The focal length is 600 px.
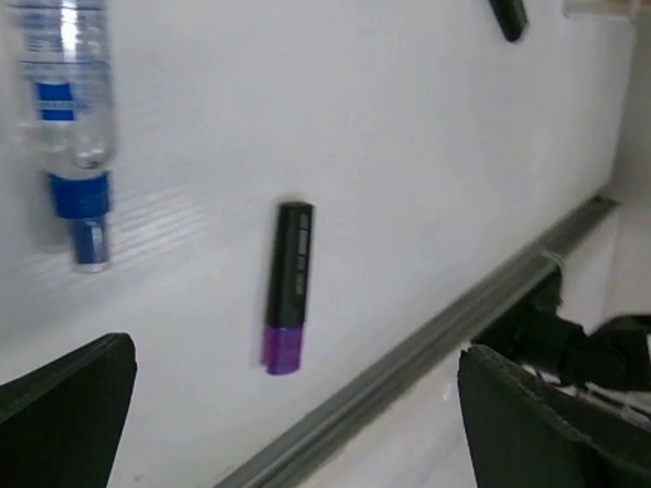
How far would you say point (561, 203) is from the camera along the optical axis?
0.679 metres

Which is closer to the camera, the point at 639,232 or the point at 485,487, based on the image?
the point at 485,487

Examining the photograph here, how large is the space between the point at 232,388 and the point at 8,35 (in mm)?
220

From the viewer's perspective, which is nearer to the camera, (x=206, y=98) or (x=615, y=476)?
(x=615, y=476)

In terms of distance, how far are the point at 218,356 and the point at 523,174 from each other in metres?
0.371

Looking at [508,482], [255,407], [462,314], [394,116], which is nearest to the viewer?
[508,482]

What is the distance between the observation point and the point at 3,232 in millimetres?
234

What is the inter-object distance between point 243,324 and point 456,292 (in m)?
0.259

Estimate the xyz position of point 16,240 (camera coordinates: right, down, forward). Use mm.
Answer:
(-124, -1, 238)

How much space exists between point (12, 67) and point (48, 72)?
24 mm

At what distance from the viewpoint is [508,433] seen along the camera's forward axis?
10.8 centimetres

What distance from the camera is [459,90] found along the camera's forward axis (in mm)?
455

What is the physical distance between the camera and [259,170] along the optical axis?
32.7cm

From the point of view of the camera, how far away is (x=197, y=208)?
0.990 ft

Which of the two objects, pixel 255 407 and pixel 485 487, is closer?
pixel 485 487

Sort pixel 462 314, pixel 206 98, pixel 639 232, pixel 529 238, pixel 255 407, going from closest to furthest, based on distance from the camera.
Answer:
pixel 206 98, pixel 255 407, pixel 462 314, pixel 529 238, pixel 639 232

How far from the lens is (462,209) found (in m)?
0.509

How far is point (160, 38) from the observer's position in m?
0.264

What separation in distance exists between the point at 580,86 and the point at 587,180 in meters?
0.141

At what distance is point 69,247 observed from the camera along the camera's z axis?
25.5 cm

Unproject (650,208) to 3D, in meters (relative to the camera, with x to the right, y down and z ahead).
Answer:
(0.436, -0.048, 0.808)

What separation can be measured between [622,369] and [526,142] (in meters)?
0.231

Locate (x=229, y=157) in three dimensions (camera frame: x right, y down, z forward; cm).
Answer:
(-4.9, -4.4, 31.0)
